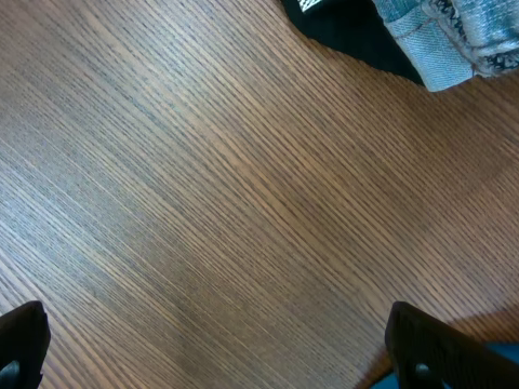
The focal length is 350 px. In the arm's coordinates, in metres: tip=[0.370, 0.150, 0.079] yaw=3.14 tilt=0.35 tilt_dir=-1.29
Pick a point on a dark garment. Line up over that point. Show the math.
Dark garment: pixel (343, 22)
Spot straight below the gripper: (236, 239)
Offset right in the picture ≈ 0.047 m
Offset up in the picture ≈ 0.103 m
Picture right, in the arm's axes = (cos(yaw), sin(yaw)) = (cos(3.14), sin(3.14)) = (-1.000, 0.002)
Picture up, in the arm's axes = (-sin(yaw), cos(yaw)) = (-0.002, -1.000)
Move = offset right * picture right + offset up * picture up = 0.047 * (-1.000, 0.002) + 0.103 * (-0.002, -1.000) = (-0.047, -0.103) m
Target = tip + move = (0.370, 0.150) + (-0.047, -0.103) = (0.323, 0.047) m
Distance to move = sqrt((-0.047)^2 + (-0.103)^2) = 0.113 m
Lined up already (within 0.02 m)? 0.113 >= 0.02, so no
